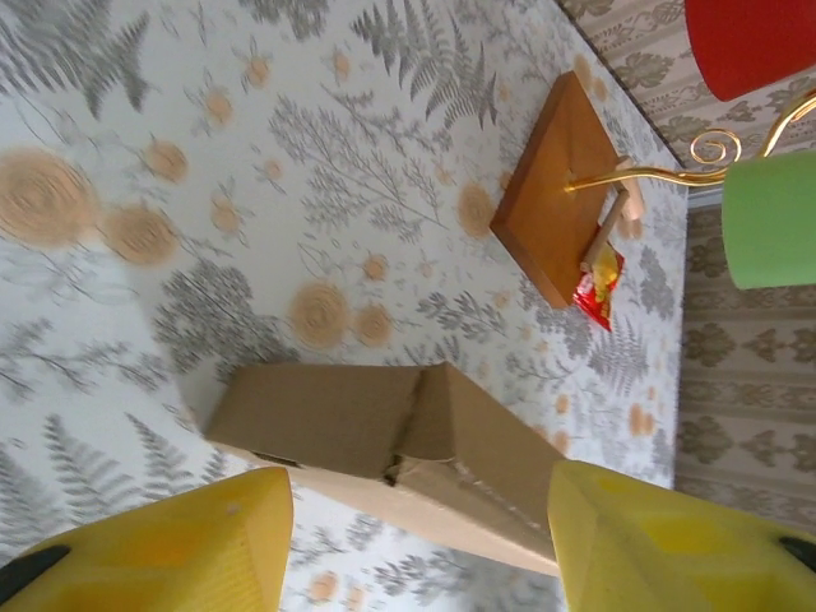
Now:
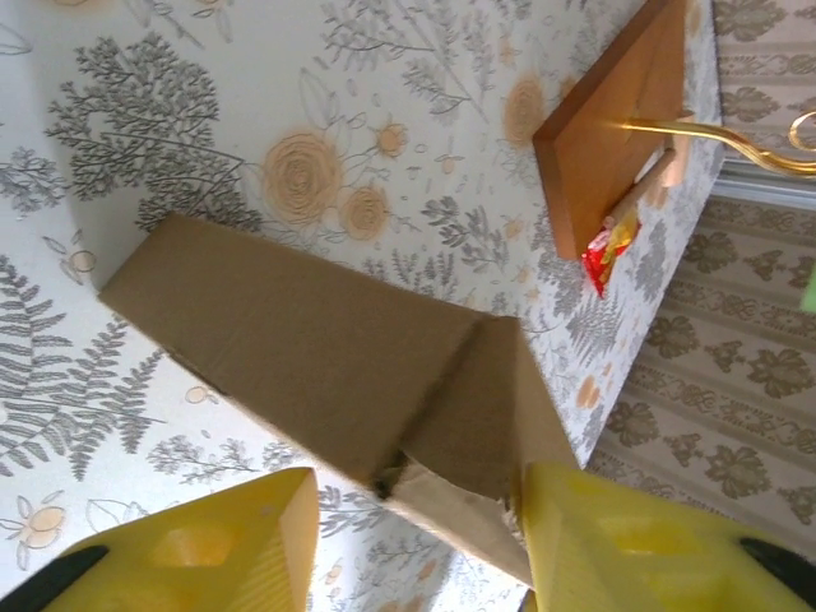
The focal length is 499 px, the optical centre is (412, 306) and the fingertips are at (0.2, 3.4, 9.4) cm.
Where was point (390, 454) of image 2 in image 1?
[389, 458]
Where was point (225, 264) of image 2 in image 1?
[279, 386]
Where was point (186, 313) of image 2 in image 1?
[263, 424]
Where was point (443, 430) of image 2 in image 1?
[418, 435]
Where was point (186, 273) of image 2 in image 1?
[257, 400]
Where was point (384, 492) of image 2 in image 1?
[391, 481]
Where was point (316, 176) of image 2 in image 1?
[328, 311]
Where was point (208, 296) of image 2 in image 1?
[274, 409]
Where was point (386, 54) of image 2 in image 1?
[353, 212]
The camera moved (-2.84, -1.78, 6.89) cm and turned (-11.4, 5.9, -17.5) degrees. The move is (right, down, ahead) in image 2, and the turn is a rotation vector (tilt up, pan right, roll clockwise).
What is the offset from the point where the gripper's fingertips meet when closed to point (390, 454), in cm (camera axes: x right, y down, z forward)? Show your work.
In image 1: (389, 458)
Lens distortion: small
Corrected for the turn = (389, 458) rotated by (11.4, -5.9, 17.5) degrees = (311, 336)
Shift in y = 336 - 454 = -118 px
Pixels from centre = 336 - 306 = 30 px
Depth = (focal length × move down - pixels from centre × move ahead) / shift = (499 × (-1.78) - 30 × 6.89) / (-118) = (-888.22 - 206.7) / (-118) = -1094.92 / (-118) = 9.3 cm
Right of the camera = (x - centre x) × depth / focal length = (390 - 412) × 9.3 / 499 = -0.4 cm
Down from the camera = (y - centre y) × depth / focal length = (454 - 306) × 9.3 / 499 = 2.8 cm
From the fingertips = (right, down, depth) - fingertips = (-0.4, 2.8, 9.3) - (0.2, 3.4, 9.4) = (-0.6, -0.6, -0.1) cm
If I closed now, would that point be between the fingertips? yes
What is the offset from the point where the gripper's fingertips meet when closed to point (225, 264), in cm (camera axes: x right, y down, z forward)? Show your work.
In image 1: (279, 386)
Lens distortion: small
Corrected for the turn = (279, 386) rotated by (11.4, -5.9, 17.5) degrees = (220, 236)
Shift in y = 236 - 264 = -28 px
Pixels from centre = 236 - 306 = -70 px
Depth = (focal length × move down - pixels from centre × move ahead) / shift = (499 × (-1.78) - (-70) × 6.89) / (-28) = (-888.22 - (-482.3)) / (-28) = -405.92 / (-28) = 14.5 cm
Right of the camera = (x - centre x) × depth / focal length = (225 - 412) × 14.5 / 499 = -5.4 cm
Down from the camera = (y - centre y) × depth / focal length = (264 - 306) × 14.5 / 499 = -1.2 cm
From the fingertips = (right, down, depth) - fingertips = (-5.4, -1.2, 14.5) - (0.2, 3.4, 9.4) = (-5.6, -4.6, 5.1) cm
If I closed now, would that point be between the fingertips? no
